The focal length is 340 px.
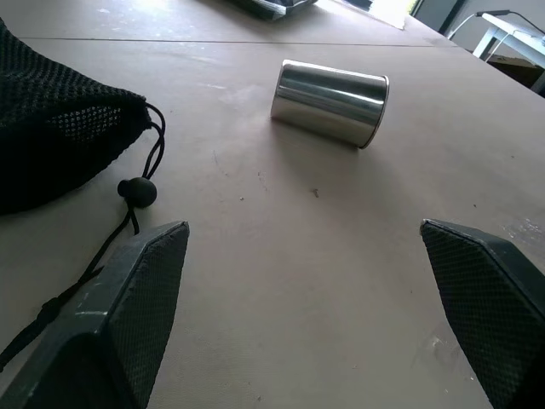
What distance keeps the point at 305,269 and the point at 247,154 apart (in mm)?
89

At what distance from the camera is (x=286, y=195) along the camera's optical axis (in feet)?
0.656

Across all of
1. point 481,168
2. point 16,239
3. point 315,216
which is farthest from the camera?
point 481,168

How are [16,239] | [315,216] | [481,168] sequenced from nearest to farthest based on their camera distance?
[16,239] < [315,216] < [481,168]

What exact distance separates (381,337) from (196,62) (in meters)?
0.252

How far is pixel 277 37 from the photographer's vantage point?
385mm

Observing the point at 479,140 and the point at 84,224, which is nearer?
the point at 84,224

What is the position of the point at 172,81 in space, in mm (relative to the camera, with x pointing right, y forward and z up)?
(-76, 251, 93)

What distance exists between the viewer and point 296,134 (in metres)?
0.253

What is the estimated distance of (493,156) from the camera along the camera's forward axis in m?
0.336

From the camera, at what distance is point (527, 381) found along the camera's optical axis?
61 mm

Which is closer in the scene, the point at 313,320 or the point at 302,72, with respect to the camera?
the point at 313,320

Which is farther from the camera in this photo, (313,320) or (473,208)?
(473,208)

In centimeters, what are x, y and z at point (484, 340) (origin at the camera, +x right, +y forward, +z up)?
(4.5, 7.2, -2.9)

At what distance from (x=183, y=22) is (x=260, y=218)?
0.258m

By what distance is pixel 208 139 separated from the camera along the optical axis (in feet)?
0.712

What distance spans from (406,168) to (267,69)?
157mm

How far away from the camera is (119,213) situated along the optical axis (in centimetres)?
15.7

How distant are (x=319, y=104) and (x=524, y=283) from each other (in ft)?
0.674

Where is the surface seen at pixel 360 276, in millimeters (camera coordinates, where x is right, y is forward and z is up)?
(44, 172, -36)

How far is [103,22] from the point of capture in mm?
283

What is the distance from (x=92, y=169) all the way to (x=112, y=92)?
0.039 metres

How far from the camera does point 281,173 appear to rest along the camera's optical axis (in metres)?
0.214
